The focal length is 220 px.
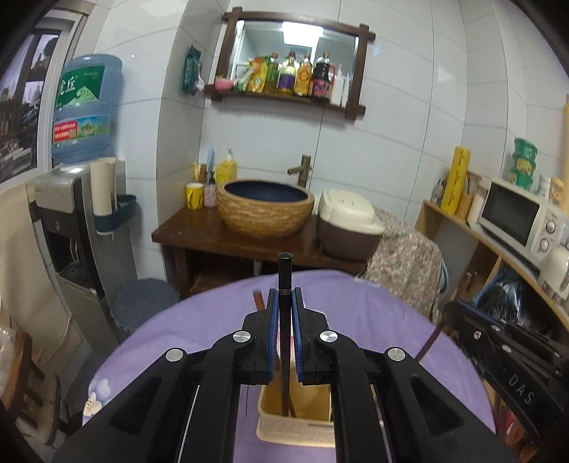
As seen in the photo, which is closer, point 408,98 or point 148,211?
point 148,211

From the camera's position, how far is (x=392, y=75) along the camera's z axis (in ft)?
2.61

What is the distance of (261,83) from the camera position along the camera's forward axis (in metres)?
0.78

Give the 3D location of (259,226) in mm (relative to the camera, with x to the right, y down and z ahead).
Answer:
(-86, -41, 715)

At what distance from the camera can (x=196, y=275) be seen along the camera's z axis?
886 millimetres

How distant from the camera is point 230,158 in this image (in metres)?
0.97

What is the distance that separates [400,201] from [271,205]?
81.9 cm

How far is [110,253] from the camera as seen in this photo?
0.63 m

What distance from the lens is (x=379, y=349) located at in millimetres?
383

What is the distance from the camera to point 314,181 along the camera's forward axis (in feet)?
3.51

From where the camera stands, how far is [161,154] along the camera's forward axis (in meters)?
0.66

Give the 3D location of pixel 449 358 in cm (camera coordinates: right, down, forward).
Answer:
(38.8, 28.1, 34.7)

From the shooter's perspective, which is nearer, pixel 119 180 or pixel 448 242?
pixel 119 180

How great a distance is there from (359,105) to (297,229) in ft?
2.22

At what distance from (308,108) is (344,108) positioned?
0.17 metres

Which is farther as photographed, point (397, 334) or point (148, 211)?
point (148, 211)

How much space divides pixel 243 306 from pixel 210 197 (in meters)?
0.66

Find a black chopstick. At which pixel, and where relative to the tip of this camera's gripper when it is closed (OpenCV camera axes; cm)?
(285,274), offset (0.0, -1.6, -1.5)
